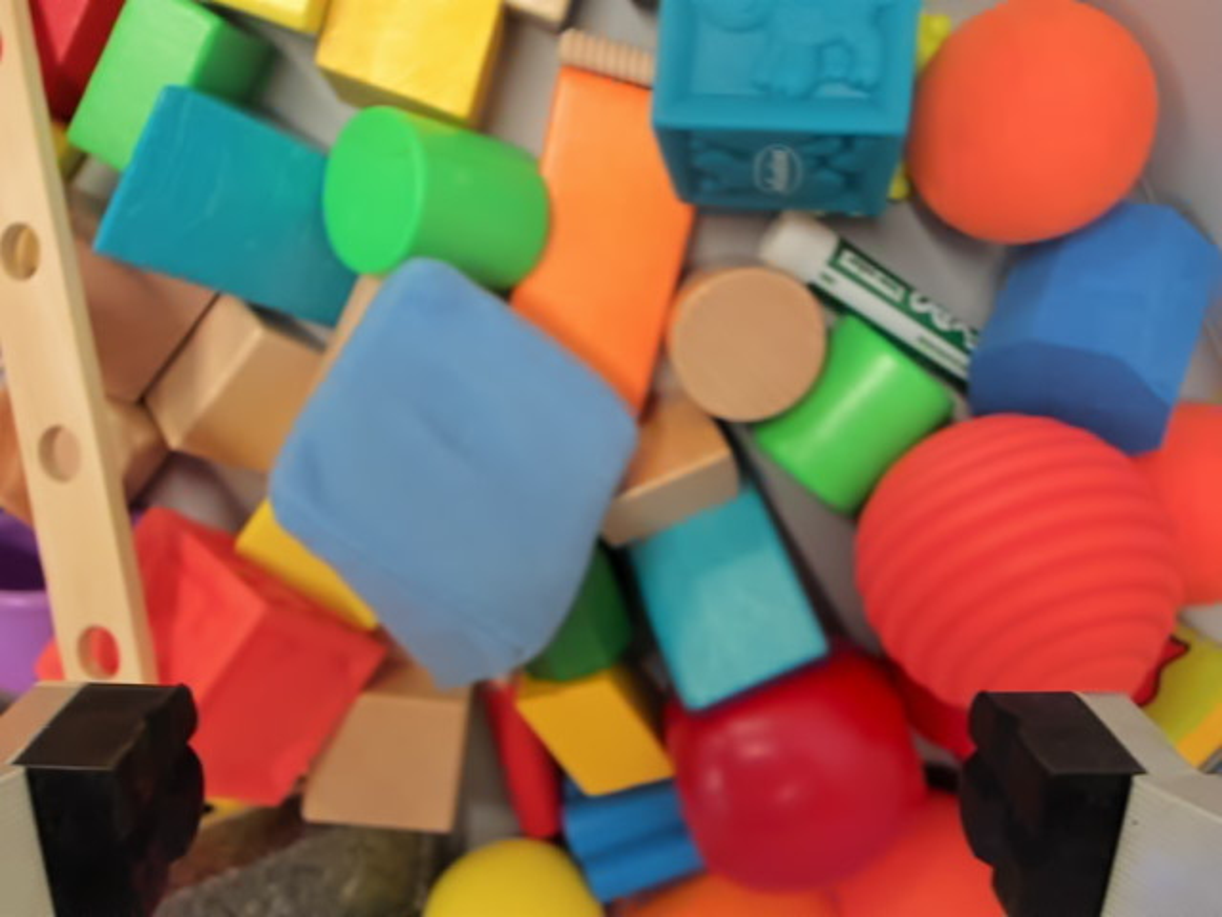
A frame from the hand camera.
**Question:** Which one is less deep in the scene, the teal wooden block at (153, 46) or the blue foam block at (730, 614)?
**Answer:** the teal wooden block

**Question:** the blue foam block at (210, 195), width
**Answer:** approximately 5.3 centimeters

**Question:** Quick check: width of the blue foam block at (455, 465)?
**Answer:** approximately 7.4 centimeters

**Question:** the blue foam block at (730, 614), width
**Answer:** approximately 4.4 centimeters

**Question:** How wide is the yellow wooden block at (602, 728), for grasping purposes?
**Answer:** approximately 3.6 centimeters

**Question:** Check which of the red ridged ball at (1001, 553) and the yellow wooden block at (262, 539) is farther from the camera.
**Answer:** the yellow wooden block

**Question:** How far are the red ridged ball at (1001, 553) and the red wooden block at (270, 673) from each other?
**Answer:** approximately 18.6 centimeters

